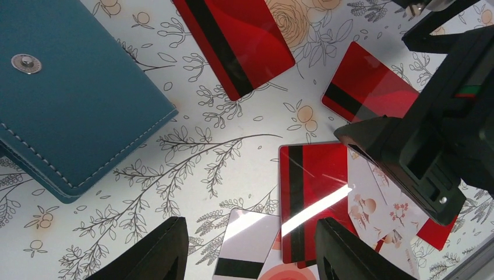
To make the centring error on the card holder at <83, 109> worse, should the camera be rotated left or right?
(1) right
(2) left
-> (1)
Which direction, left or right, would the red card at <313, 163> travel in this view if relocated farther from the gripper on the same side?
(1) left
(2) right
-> (2)
